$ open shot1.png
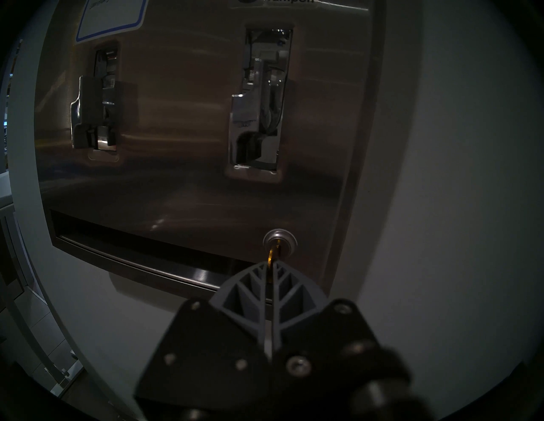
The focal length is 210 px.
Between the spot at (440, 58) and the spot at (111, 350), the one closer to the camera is the spot at (440, 58).
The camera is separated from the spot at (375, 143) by 156 mm.
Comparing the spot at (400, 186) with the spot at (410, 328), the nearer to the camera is the spot at (400, 186).
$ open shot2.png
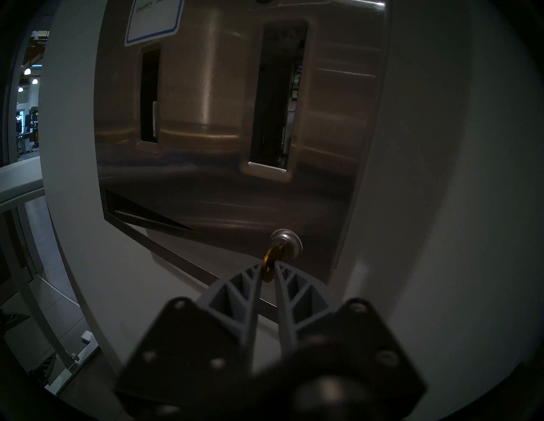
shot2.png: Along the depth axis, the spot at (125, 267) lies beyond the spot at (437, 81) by 194 mm.
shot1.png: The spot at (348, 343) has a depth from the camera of 58 mm.
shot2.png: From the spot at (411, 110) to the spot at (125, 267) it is 513 mm.
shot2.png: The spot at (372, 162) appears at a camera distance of 221 mm.
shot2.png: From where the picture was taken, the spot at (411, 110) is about 195 mm away.
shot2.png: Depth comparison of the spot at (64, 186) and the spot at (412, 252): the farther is the spot at (64, 186).
